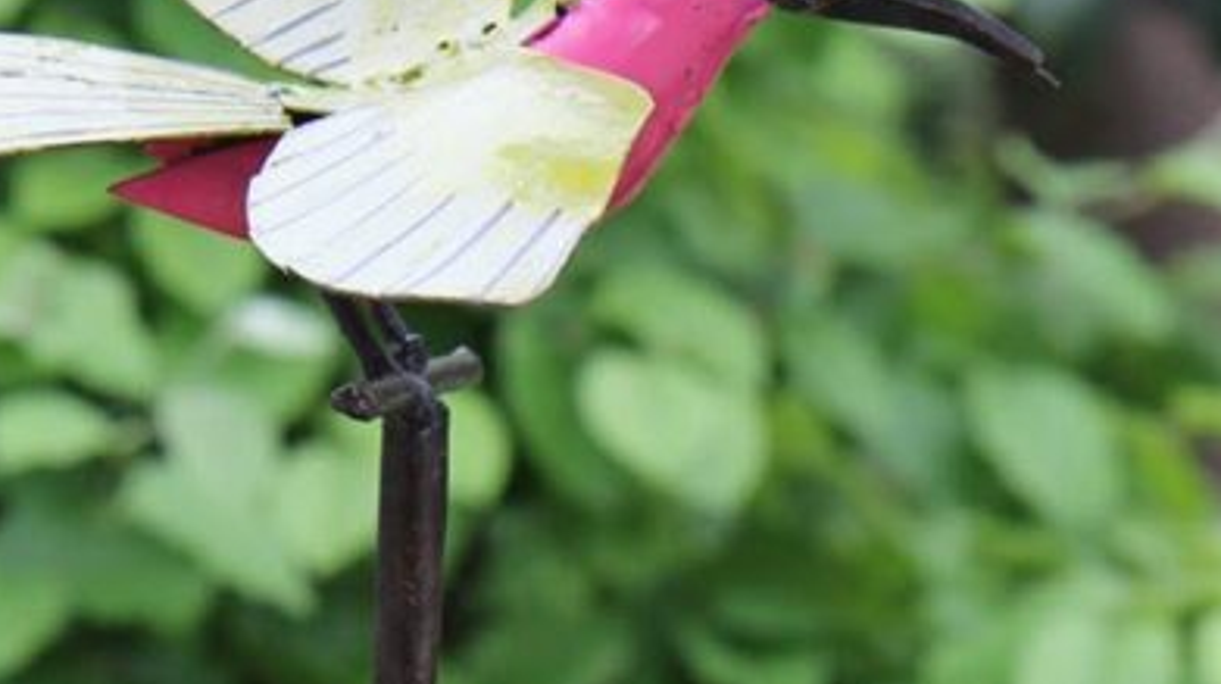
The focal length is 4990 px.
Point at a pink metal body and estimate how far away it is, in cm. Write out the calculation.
Position in the image: (588, 35)
Endpoints: (113, 192), (769, 10)
Size in the image = sqrt((769 - 113)^2 + (192 - 10)^2) = 681 px
Physical size ≈ 14.0 cm
Distance from the camera = focal length * physical size / size in the image = 4990 * 14.0 / 681 = 102.6 cm
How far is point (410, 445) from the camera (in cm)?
102.3
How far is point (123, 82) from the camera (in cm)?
101.1
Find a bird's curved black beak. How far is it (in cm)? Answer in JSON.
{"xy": [875, 1], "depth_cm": 104.2}
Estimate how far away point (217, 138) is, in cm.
101.8
